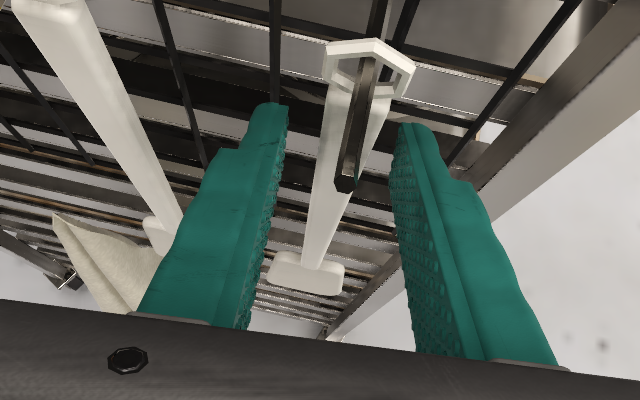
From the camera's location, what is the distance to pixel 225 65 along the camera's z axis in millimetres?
235

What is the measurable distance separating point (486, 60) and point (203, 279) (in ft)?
0.77

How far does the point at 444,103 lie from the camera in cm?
28.6

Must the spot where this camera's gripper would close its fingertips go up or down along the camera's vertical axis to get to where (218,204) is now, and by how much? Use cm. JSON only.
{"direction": "down", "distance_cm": 2.0}

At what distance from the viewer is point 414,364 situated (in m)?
0.08

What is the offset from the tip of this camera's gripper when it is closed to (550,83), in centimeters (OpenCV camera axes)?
(8.7, -2.8, 3.4)

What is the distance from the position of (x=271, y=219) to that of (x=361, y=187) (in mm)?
105

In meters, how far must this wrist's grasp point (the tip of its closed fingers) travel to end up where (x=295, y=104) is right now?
0.19

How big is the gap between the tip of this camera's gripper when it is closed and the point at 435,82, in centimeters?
8.5

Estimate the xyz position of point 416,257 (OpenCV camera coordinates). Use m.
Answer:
(0.023, 0.014, 0.144)

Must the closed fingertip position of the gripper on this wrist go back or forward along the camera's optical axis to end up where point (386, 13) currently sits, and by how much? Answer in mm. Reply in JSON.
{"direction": "back", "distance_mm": 58}

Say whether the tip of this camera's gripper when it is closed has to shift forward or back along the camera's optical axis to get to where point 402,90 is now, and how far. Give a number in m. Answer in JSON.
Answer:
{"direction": "back", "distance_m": 0.054}

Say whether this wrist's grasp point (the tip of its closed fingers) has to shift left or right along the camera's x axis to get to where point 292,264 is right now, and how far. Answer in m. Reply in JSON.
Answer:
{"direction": "left", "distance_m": 0.024}

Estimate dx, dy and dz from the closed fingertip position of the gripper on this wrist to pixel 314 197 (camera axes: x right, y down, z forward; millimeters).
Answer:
(-9, 18, 33)

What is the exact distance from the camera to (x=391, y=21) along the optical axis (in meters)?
0.30

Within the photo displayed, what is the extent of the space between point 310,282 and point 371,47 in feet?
0.96

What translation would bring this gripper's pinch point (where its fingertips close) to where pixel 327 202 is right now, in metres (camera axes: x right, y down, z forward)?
(-0.004, 0.020, 0.034)

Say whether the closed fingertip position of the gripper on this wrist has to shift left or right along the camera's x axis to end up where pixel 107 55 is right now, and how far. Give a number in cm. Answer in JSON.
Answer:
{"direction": "left", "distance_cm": 7.1}

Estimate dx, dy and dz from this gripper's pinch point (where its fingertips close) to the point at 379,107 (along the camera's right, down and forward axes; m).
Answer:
(0.009, -0.006, -0.047)

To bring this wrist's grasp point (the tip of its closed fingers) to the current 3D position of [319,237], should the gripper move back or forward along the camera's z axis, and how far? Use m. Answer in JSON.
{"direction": "forward", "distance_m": 0.087}
